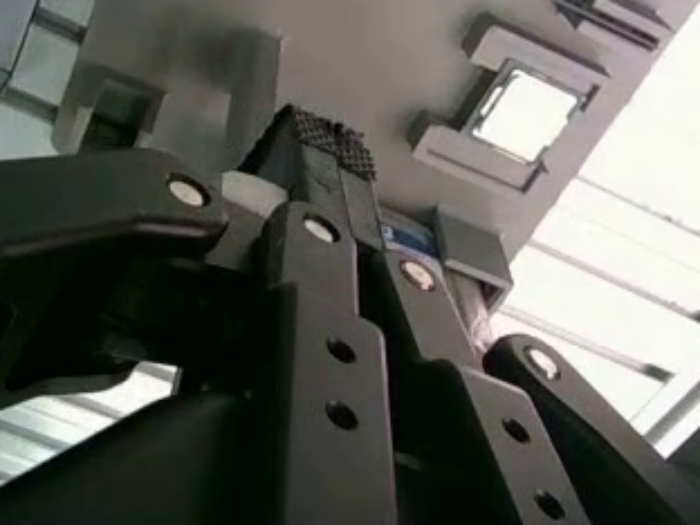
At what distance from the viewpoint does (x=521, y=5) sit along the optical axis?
1.165ft

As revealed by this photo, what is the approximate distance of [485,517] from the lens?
0.090 metres

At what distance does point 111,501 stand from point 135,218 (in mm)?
39

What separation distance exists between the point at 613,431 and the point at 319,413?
50mm

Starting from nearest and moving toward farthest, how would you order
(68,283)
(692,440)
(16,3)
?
(68,283) < (16,3) < (692,440)

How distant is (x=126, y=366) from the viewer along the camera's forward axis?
110 mm

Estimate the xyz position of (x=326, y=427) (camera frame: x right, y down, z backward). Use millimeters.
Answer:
(-2, 15, -85)

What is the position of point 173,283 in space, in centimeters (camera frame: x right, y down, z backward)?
(-2.2, 0.3, -11.0)

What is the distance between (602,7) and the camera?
0.338 m

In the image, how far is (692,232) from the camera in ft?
1.426

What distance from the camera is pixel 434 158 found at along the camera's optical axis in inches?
14.96

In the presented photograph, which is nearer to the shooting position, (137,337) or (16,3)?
(137,337)

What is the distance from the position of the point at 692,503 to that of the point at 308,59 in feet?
0.926

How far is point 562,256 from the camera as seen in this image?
17.21 inches

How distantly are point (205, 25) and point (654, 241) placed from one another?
23.3 centimetres

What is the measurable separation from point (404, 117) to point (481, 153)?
3.6 centimetres

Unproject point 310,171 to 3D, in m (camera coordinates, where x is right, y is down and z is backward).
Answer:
(-0.007, -0.015, -0.148)

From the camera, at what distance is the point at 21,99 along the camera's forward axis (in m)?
0.374

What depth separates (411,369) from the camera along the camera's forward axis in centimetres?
11.4

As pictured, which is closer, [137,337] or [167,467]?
[167,467]

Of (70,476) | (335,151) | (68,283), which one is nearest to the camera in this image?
(70,476)
